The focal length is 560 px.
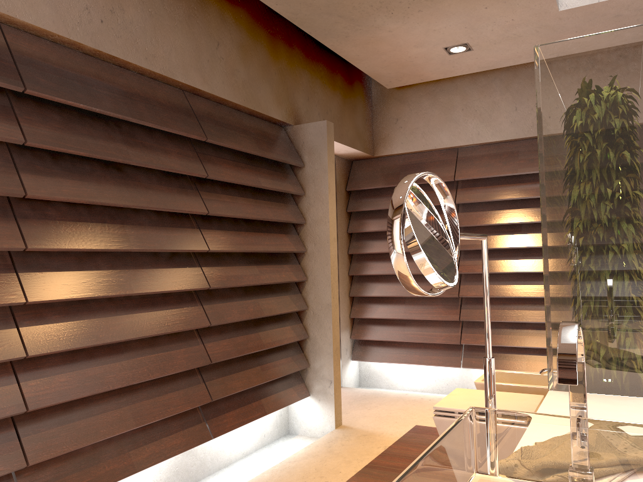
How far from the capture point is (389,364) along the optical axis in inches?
195

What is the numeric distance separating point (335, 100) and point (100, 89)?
227cm

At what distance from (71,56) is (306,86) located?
1.90 m

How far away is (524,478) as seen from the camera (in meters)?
0.91

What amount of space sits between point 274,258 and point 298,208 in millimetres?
429

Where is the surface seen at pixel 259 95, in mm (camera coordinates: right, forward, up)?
(-383, 3416, 892)

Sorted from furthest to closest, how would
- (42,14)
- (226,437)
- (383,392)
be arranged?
(383,392) → (226,437) → (42,14)

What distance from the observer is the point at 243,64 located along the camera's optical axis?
3290 mm

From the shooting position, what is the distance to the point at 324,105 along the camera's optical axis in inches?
164

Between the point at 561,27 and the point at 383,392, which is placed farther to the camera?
the point at 383,392

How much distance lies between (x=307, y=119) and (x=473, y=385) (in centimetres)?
254

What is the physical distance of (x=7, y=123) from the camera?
1960mm

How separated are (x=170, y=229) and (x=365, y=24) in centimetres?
174

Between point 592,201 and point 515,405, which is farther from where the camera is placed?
point 515,405

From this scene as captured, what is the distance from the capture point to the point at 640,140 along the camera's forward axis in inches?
70.6

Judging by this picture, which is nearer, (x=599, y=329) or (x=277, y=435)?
(x=599, y=329)

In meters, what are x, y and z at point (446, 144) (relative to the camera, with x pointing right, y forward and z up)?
(1.04, 4.64, 0.81)

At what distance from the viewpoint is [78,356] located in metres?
2.22

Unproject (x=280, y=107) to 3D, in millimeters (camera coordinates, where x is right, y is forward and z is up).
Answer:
(-264, 3631, 874)

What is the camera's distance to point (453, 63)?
407cm

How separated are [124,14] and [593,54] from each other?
1.95 meters

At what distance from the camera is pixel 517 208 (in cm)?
434

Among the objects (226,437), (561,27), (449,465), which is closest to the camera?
(449,465)
